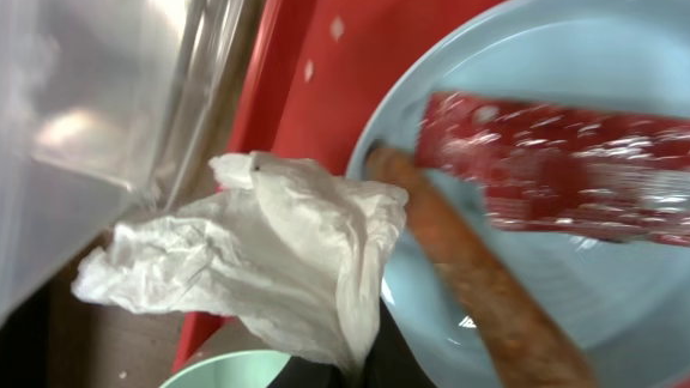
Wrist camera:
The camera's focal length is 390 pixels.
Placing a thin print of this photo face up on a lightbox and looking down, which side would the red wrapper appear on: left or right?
Right
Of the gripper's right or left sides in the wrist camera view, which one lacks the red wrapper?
Left
